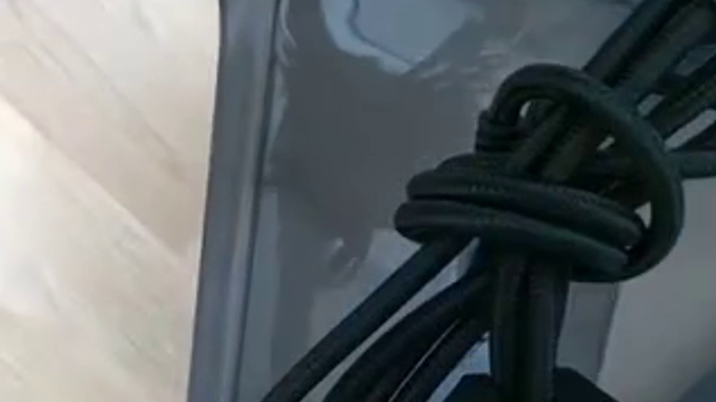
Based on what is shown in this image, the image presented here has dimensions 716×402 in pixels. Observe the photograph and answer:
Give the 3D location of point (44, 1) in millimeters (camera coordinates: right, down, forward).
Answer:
(-76, -48, 192)

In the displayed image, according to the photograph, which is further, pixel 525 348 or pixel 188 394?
pixel 188 394

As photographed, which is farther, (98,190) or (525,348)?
(98,190)

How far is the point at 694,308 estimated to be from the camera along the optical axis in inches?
8.57

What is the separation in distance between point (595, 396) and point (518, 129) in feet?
0.121

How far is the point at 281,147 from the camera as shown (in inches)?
7.85

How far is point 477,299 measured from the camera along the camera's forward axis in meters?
0.099

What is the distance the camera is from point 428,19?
19.6cm

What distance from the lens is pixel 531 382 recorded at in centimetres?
8.8

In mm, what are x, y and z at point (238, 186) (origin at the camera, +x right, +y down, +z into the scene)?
(-31, -3, 201)

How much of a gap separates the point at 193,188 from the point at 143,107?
2.4cm

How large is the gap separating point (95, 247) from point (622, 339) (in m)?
0.157

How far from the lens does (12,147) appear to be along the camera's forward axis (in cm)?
19.8

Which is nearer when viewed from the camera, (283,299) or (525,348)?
(525,348)

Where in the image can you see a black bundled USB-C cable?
(547, 163)

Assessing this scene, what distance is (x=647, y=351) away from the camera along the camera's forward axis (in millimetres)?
220

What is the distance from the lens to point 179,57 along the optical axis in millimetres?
195
